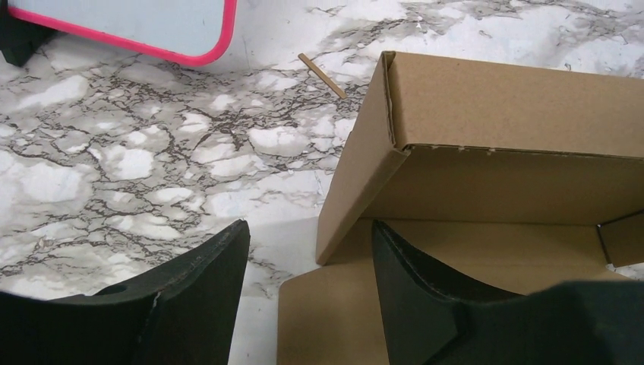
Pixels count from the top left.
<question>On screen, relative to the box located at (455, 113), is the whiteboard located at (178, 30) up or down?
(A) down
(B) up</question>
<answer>B</answer>
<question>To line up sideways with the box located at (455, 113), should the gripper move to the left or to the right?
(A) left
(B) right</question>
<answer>B</answer>
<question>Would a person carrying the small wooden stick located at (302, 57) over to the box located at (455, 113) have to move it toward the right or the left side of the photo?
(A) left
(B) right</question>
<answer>B</answer>
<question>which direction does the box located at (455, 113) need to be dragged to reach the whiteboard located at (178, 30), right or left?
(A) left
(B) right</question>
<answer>A</answer>
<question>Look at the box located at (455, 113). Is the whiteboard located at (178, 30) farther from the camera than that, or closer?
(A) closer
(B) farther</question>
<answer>B</answer>
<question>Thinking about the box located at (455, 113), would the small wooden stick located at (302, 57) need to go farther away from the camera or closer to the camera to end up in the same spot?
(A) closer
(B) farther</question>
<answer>A</answer>
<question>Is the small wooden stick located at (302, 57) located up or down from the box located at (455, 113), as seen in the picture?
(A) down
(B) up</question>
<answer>B</answer>
